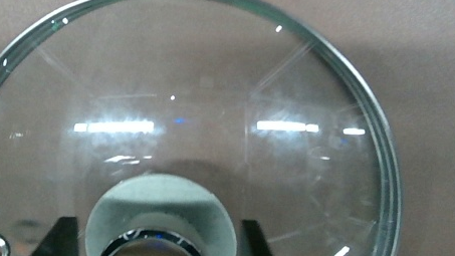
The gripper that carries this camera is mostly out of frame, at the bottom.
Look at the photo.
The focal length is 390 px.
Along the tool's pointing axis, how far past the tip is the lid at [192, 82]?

0.040 m

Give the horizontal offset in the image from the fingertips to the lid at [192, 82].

right by 0.015 m

